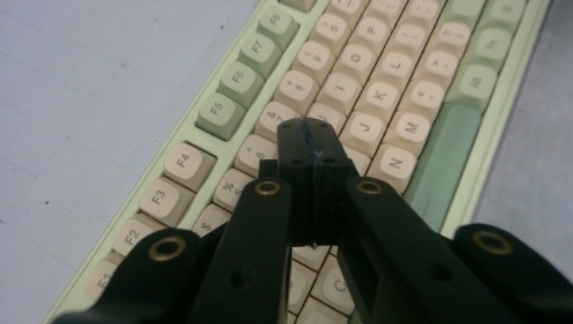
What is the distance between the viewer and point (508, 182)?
0.148 metres

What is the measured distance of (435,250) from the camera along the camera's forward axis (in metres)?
0.057

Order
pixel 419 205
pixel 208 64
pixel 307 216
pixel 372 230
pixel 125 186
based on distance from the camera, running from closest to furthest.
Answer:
pixel 372 230
pixel 307 216
pixel 419 205
pixel 125 186
pixel 208 64

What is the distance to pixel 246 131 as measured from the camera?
140 mm

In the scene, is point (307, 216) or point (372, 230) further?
point (307, 216)

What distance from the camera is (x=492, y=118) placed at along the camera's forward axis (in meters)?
0.139

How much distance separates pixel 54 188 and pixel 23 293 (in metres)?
0.058

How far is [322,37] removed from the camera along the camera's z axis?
14.8 cm

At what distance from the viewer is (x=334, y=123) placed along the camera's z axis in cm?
13.6

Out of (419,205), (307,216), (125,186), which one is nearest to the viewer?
(307,216)

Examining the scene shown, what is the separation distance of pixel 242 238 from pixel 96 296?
0.306 feet

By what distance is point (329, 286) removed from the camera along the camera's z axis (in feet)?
0.375

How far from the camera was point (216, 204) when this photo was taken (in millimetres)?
128

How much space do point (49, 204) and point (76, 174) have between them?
0.87 inches

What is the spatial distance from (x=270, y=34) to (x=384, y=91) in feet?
0.208

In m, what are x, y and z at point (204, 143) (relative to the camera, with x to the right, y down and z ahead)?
(-0.039, -0.009, 0.141)

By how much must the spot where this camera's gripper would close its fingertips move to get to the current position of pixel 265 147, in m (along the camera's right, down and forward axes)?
(-0.014, -0.002, 0.024)

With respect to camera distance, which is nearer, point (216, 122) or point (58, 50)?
point (216, 122)

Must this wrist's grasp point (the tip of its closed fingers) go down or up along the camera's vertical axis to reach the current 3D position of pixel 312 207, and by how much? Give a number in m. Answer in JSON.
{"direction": "down", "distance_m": 0.018}

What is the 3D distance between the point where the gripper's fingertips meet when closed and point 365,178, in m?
0.032

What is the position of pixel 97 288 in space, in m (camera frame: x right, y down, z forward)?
(-0.075, 0.050, 0.116)

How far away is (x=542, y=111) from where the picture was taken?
6.24 inches

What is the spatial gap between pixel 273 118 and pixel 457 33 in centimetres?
10.2

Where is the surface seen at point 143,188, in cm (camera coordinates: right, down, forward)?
(-6.3, 1.1, 12.8)

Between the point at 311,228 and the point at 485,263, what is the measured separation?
0.147ft

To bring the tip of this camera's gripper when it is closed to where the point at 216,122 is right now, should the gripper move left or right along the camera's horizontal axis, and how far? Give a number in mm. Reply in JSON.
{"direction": "left", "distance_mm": 37}

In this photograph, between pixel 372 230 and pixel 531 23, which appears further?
pixel 531 23
